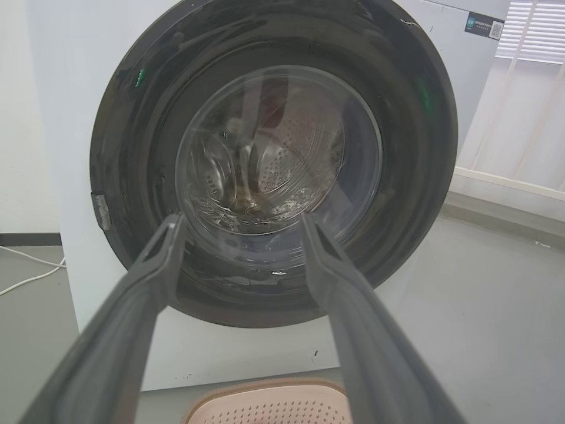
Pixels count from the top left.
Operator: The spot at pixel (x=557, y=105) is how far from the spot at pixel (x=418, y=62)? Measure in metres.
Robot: about 1.448 metres
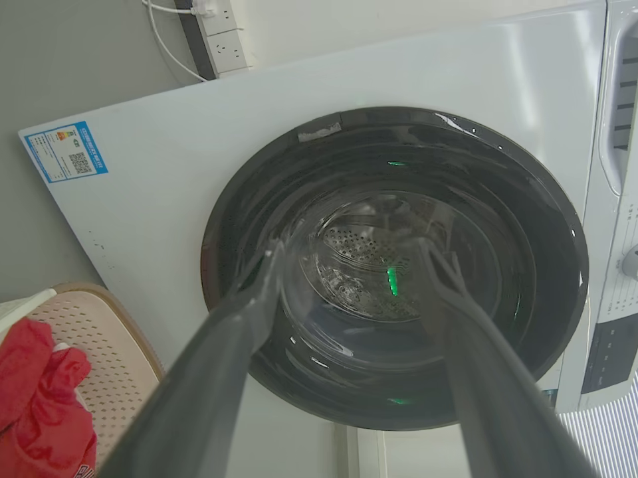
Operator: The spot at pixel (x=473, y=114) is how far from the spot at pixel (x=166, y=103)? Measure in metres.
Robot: about 0.374 metres
